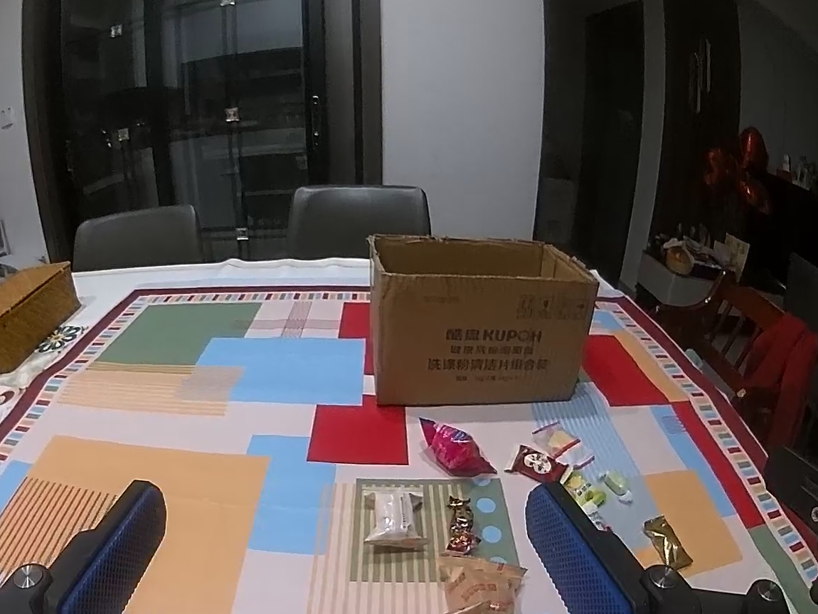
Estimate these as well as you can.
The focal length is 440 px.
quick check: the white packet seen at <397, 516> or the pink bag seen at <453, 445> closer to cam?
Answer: The white packet
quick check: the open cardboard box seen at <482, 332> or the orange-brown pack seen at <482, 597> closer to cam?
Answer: The orange-brown pack
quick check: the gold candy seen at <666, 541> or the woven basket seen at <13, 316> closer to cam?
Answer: The gold candy
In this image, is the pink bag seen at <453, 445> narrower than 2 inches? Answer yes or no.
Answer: Yes
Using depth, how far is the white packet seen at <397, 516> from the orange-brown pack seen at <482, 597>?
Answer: 3.8 inches
